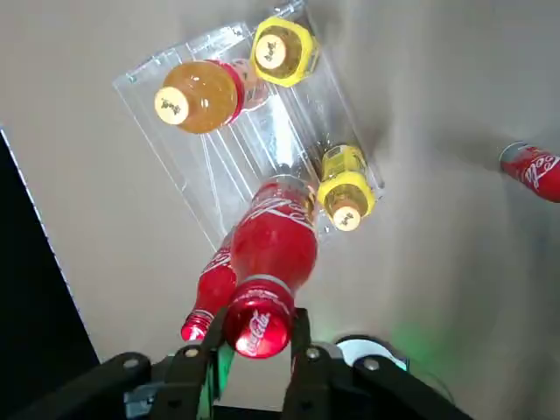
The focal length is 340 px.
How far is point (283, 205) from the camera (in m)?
0.205
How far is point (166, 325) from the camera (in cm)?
79.4
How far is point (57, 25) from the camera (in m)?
0.545
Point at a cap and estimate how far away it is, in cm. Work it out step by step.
Pixel: (170, 102)
Edges: (157, 91), (184, 118)
Apparent size = √((184 - 157)² + (118 - 91)²) = 38 px
Real size ≈ 2.9 cm
Depth = focal length · real size / apparent size = 340 · 2.9 / 38 = 25.9 cm
